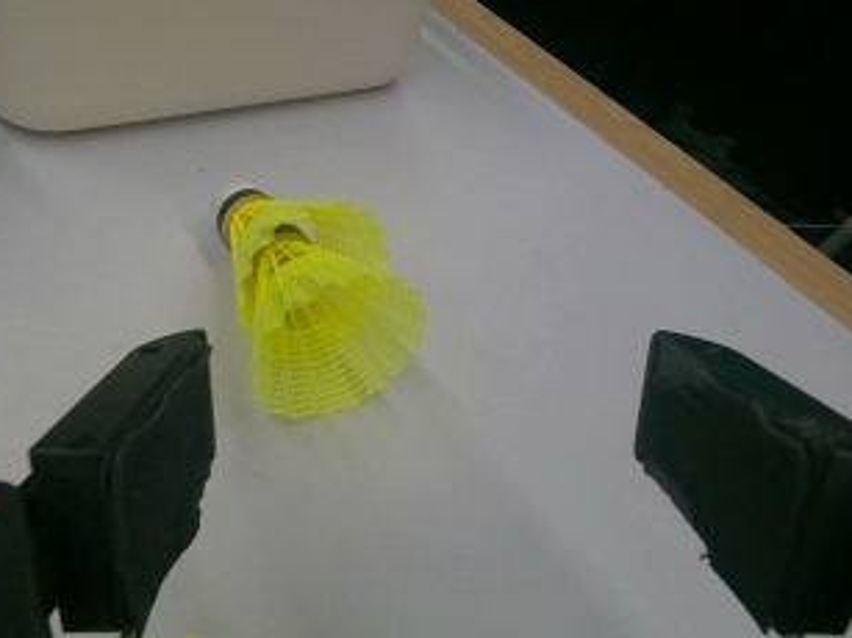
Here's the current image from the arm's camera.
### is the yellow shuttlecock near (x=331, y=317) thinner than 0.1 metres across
Yes

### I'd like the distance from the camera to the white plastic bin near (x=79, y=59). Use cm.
25.7 centimetres.

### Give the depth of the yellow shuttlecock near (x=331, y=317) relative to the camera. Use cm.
Approximately 24.0 centimetres.

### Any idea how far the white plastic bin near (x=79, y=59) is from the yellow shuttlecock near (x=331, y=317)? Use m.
I get 0.157 metres.

